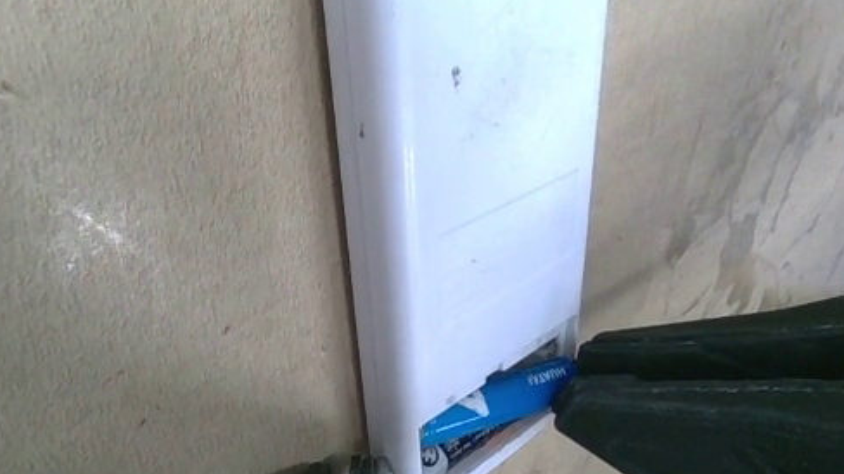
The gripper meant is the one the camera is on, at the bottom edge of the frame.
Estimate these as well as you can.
Question: To get my fingers lined up with the slim blue cylindrical battery at pixel (517, 393), which way and how far do I move sideways?
Answer: 3.5 cm right to line up with the slim blue cylindrical battery at pixel (517, 393).

Question: Along the approach vector, what's the offset from the TCP to the slim blue cylindrical battery at pixel (517, 393)?
Answer: I'd say 1.6 cm.

